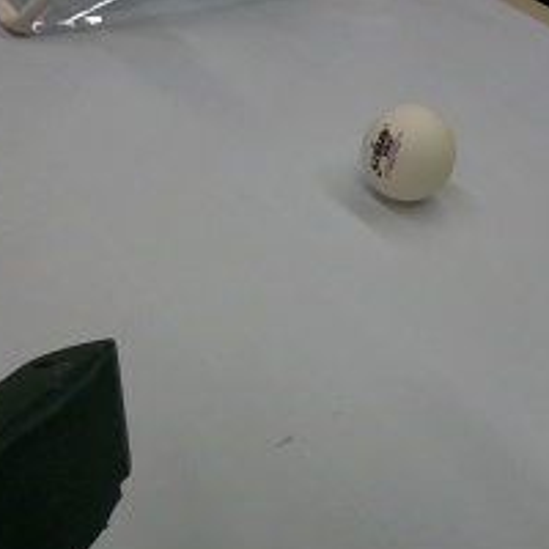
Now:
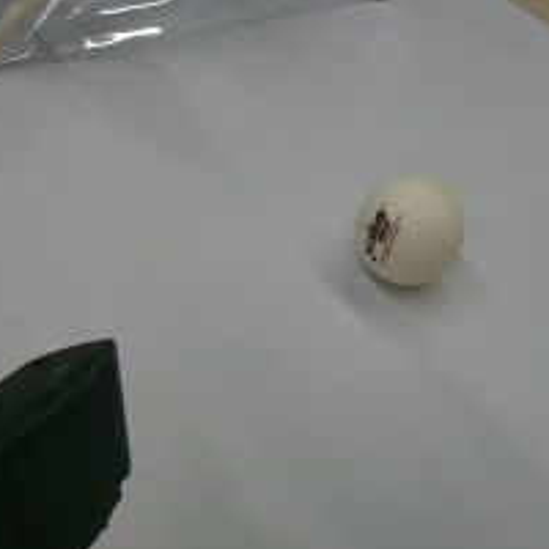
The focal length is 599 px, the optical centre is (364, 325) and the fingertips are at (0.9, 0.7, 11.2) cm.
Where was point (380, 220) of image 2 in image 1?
[383, 138]
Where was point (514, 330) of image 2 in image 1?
[502, 239]
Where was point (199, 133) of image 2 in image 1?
[217, 87]
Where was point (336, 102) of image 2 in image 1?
[335, 65]
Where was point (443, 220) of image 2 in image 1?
[437, 140]
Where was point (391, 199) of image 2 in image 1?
[393, 119]
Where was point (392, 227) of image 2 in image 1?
[394, 143]
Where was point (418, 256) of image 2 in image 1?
[416, 172]
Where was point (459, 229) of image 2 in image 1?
[451, 150]
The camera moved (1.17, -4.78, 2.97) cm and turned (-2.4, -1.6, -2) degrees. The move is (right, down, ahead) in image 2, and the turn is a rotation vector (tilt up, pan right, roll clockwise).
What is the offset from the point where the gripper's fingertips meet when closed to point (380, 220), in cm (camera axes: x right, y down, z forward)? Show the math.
Match in image 1: (383, 138)
Lens distortion: small
Without the rotation = (383, 138) rotated by (2.4, 1.6, 2) degrees = (407, 111)
Parallax in y = 111 - 220 = -109 px
Pixels from centre = 111 - 325 = -214 px
Depth = (focal length * move down - pixels from centre * move ahead) / parallax = (599 * (-4.78) - (-214) * 2.97) / (-109) = (-2863.22 - (-635.58)) / (-109) = -2227.64 / (-109) = 20.4 cm
Right of the camera = (x - centre x) * depth / focal length = (380 - 364) * 20.4 / 599 = 0.5 cm
Down from the camera = (y - centre y) * depth / focal length = (220 - 325) * 20.4 / 599 = -3.6 cm
Offset = (right, down, depth) - fingertips = (0.5, -3.6, 20.4) - (0.9, 0.7, 11.2) = (-0.4, -4.3, 9.2) cm
Between the fingers? no
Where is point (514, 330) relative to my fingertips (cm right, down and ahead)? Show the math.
Match in image 1: (502, 239)
Lens distortion: small
Without the rotation = (502, 239) rotated by (2.4, 1.6, 2) degrees = (524, 218)
Parallax in y = 218 - 330 = -112 px
Pixels from centre = 218 - 325 = -107 px
Depth = (focal length * move down - pixels from centre * move ahead) / parallax = (599 * (-4.78) - (-107) * 2.97) / (-112) = (-2863.22 - (-317.79)) / (-112) = -2545.43 / (-112) = 22.7 cm
Right of the camera = (x - centre x) * depth / focal length = (514 - 364) * 22.7 / 599 = 5.7 cm
Down from the camera = (y - centre y) * depth / focal length = (330 - 325) * 22.7 / 599 = 0.2 cm
Offset = (right, down, depth) - fingertips = (5.7, 0.2, 22.7) - (0.9, 0.7, 11.2) = (4.8, -0.5, 11.5) cm
Between the fingers? no
